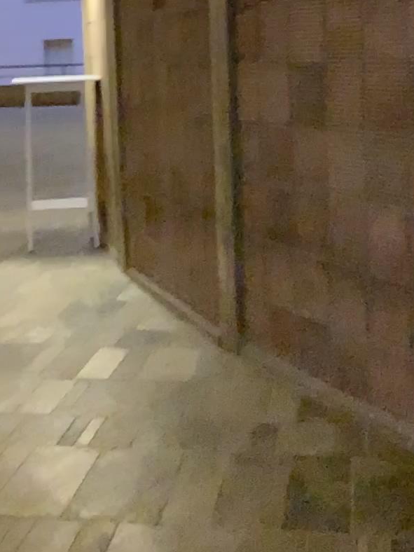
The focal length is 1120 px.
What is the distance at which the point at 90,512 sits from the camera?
346 centimetres

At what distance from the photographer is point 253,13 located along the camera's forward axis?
4724 millimetres

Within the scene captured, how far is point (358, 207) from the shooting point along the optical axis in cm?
415

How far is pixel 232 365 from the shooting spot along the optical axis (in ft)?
16.1

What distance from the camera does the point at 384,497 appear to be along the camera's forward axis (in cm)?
356

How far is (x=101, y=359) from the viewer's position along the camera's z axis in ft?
16.4

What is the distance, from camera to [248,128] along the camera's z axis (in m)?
4.92

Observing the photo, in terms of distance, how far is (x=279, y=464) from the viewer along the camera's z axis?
3817 millimetres

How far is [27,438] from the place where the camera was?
13.4 feet
